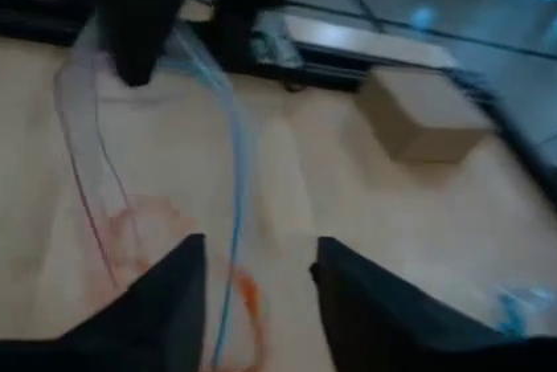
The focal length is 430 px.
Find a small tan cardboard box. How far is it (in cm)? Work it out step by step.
Location: (430, 125)
Edge pixels: (374, 69), (460, 159)
Span in the image = sqrt((460 - 374)^2 + (159 - 69)^2) = 124 px
Actual span: about 14.1 cm
Distance = focal length * actual span / span in the image = 430 * 14.1 / 124 = 48.9 cm
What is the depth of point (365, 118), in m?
0.512
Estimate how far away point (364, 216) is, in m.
0.401
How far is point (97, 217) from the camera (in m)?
0.330
